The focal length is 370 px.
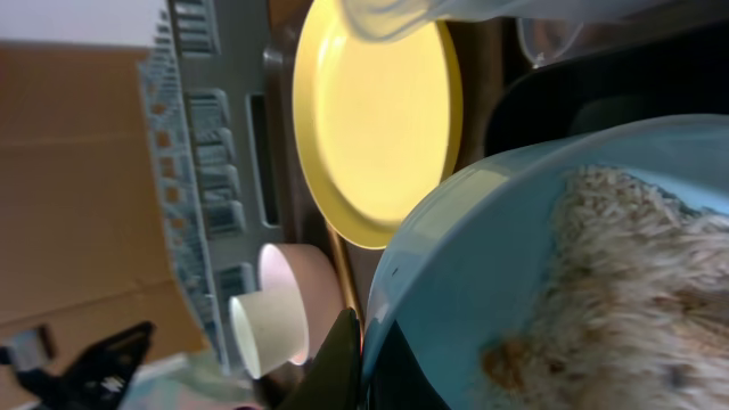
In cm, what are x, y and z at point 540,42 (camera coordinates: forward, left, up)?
(15.2, -7.4, 6.7)

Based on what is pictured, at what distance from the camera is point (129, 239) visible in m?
0.900

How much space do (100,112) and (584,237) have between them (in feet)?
3.348

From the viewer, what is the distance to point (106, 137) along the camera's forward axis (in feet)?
2.810

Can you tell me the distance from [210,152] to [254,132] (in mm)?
51

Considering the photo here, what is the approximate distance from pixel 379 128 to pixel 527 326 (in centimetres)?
16.9

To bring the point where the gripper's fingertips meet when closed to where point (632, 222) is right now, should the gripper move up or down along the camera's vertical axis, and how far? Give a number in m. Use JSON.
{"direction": "up", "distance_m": 0.029}

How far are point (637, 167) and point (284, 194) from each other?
36.0cm

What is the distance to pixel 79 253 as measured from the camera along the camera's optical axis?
0.855m

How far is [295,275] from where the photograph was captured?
33.0cm

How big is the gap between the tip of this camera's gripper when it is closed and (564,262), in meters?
0.070

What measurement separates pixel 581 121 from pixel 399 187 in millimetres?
122

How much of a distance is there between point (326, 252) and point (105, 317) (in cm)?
82.5

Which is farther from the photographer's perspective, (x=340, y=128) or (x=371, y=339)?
(x=340, y=128)

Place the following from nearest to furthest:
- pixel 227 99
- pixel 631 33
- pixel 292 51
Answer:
pixel 631 33 → pixel 292 51 → pixel 227 99

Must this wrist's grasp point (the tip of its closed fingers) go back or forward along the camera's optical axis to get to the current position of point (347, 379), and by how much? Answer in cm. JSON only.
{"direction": "back", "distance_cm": 3.5}

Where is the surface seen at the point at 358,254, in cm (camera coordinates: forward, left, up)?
(31.7, 0.2, -4.4)

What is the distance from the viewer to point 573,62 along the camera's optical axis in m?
0.111

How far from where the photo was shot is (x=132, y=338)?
0.469m

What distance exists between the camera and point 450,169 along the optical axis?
19.7cm

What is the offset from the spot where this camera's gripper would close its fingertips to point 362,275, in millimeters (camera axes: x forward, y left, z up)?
(220, -2, -26)

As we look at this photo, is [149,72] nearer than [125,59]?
Yes

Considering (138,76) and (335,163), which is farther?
(138,76)

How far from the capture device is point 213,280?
0.401 metres

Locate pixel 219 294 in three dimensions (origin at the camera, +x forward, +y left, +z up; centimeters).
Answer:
(40.4, 15.6, -10.0)

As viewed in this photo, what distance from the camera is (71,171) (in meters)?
0.833

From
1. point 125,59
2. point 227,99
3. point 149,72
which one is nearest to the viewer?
point 227,99
